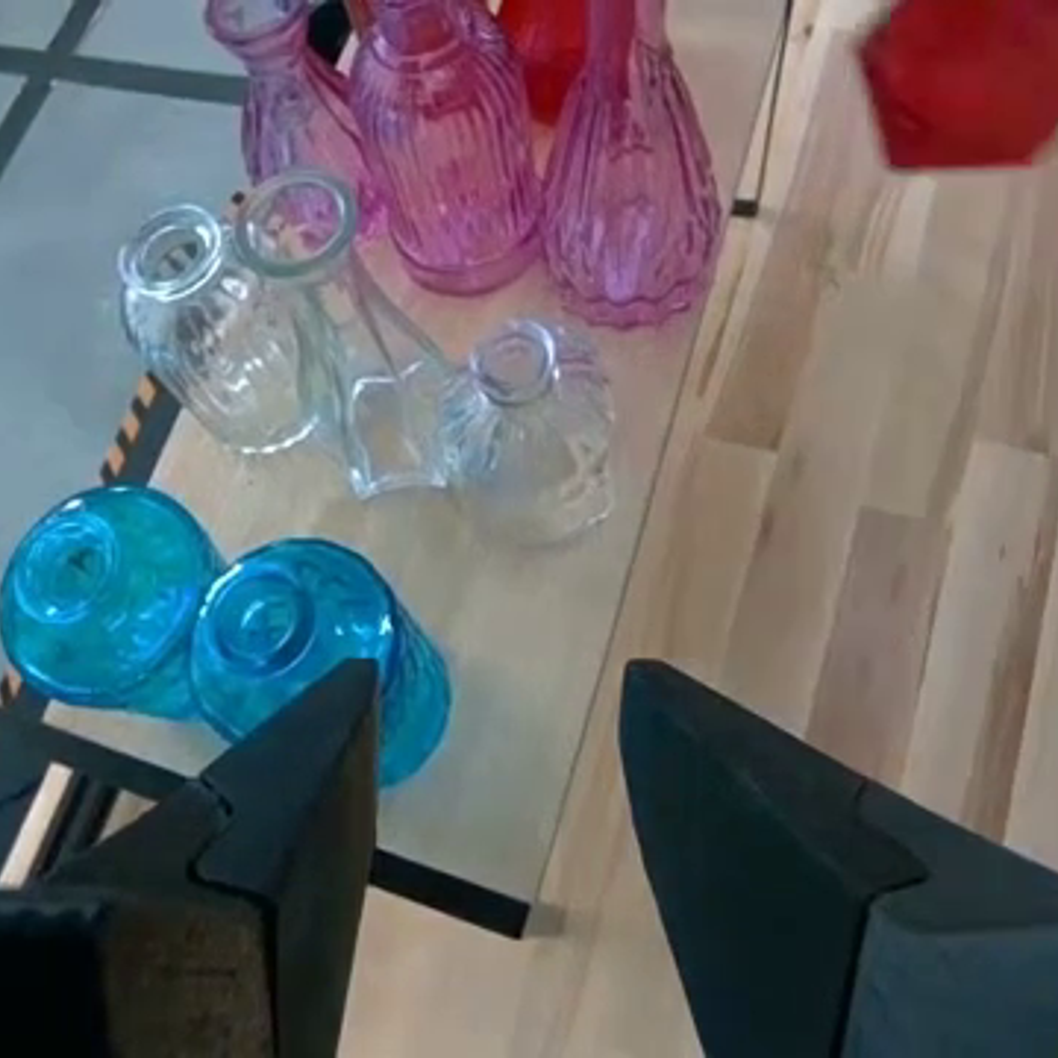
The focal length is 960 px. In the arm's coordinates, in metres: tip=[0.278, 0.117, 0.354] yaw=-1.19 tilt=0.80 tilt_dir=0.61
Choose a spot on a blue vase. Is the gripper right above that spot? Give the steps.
Blue vase: pixel (116, 562)
Where the gripper would land: (639, 897)
Gap right in the picture ≈ -0.133 m
Gap up in the picture ≈ 0.080 m
Picture right, in the arm's axes = (cos(yaw), sin(yaw)) = (cos(-1.19), sin(-1.19)) = (0.372, -0.928)
Picture up, in the arm's axes = (-sin(yaw), cos(yaw)) = (0.928, 0.372)
Move = gap right · picture right + gap up · picture up = -0.133 · (0.372, -0.928) + 0.080 · (0.928, 0.372) = (0.025, 0.153) m
New position = tip + move = (0.278, 0.117) + (0.025, 0.153) = (0.303, 0.270) m
Length of the move = √(0.025² + 0.153²) = 0.155 m
Lined up (within 0.02 m)? 0.155 ≥ 0.02, so no
